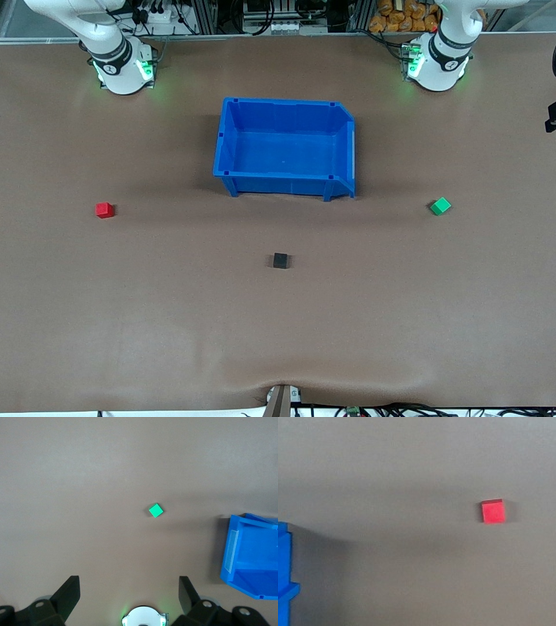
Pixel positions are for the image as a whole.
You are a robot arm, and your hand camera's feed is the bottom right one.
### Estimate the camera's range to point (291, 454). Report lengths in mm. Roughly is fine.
about 714 mm

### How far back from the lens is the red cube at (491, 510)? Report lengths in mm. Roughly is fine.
about 626 mm

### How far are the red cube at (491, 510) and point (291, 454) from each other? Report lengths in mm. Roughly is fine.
about 376 mm

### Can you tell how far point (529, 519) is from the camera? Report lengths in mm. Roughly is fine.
about 647 mm

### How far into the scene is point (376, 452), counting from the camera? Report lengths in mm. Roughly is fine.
about 680 mm

